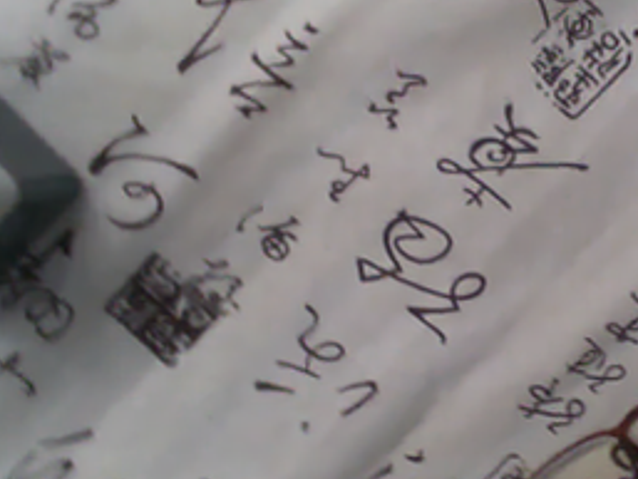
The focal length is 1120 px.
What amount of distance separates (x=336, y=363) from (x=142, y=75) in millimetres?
114

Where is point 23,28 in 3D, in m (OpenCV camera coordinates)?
(-0.095, -0.069, 0.394)

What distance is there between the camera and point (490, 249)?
0.36m

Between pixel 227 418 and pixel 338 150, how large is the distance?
0.10m

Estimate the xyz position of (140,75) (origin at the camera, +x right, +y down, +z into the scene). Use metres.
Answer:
(-0.057, -0.053, 0.387)

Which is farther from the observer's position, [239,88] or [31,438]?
[31,438]

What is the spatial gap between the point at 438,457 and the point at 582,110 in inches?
4.98

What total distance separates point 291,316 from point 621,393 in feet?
0.37

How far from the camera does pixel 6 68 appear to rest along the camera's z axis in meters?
0.40

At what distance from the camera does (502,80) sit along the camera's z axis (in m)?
0.36

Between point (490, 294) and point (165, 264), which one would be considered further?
point (165, 264)

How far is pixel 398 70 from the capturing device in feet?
1.20

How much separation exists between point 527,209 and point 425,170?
0.117ft

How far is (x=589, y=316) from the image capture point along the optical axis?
1.180 ft

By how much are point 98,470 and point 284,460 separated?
0.217 ft

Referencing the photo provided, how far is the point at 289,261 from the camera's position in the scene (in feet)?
1.25

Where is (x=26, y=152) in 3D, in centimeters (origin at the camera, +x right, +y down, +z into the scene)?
(-9.1, -2.7, 37.9)

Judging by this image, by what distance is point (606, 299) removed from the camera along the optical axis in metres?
0.36

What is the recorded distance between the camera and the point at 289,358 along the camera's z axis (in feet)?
1.27

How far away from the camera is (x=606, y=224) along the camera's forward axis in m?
0.35
